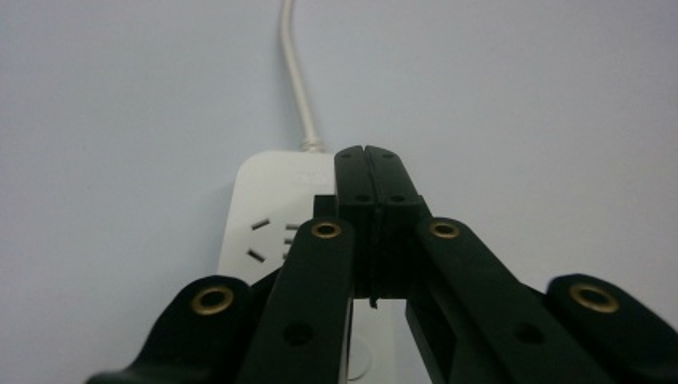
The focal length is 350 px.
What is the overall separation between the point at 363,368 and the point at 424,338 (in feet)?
0.195

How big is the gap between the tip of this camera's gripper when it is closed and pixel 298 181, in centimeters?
5.8

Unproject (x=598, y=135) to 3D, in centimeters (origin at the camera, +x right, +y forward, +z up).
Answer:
(17.7, 23.5, 3.9)

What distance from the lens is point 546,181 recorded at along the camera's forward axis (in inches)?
8.27

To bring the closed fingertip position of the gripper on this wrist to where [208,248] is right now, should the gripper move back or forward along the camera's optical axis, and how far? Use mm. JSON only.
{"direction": "forward", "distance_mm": 59}

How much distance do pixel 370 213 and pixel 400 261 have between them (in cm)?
1.3

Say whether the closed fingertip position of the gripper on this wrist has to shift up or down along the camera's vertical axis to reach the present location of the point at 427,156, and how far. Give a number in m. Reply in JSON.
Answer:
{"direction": "up", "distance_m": 0.024}

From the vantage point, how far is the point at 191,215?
0.589ft

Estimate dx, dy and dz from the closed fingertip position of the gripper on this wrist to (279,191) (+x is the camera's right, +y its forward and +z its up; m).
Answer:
(-0.037, 0.046, 0.002)

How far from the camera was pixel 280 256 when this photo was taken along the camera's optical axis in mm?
142

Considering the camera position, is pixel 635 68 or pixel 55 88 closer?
pixel 55 88

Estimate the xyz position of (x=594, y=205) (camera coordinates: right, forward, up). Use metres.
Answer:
(0.151, 0.203, -0.008)

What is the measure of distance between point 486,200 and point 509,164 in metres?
0.034

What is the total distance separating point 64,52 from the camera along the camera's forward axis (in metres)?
0.239

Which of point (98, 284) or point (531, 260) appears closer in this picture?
point (98, 284)

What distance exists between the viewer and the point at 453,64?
0.263 metres

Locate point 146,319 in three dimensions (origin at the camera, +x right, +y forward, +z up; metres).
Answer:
(-0.085, 0.151, -0.056)

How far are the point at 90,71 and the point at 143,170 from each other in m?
0.098

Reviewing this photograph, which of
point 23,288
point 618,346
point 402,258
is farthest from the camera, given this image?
point 23,288

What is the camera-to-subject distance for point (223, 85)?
23.2 centimetres

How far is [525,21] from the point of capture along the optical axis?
0.302 meters

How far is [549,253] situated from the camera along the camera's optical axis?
0.608ft

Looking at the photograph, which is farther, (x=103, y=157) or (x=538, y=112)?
(x=538, y=112)

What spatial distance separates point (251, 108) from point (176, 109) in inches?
1.83

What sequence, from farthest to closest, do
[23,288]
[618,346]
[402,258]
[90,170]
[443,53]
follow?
[443,53], [90,170], [23,288], [402,258], [618,346]

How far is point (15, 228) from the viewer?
0.554 feet

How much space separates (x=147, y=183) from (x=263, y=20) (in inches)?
6.45
